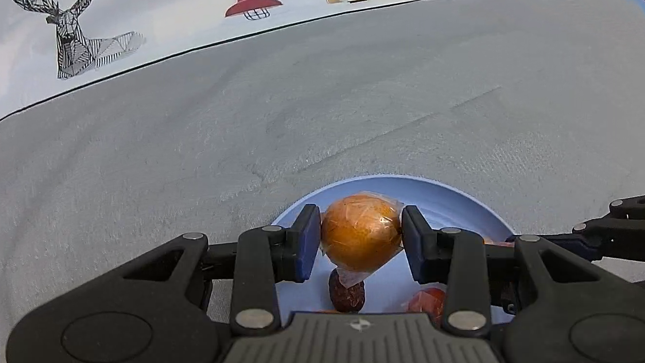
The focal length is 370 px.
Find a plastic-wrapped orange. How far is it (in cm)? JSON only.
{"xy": [361, 225], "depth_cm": 13.9}
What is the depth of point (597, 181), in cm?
32.8
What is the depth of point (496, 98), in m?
0.401
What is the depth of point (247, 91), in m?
0.349
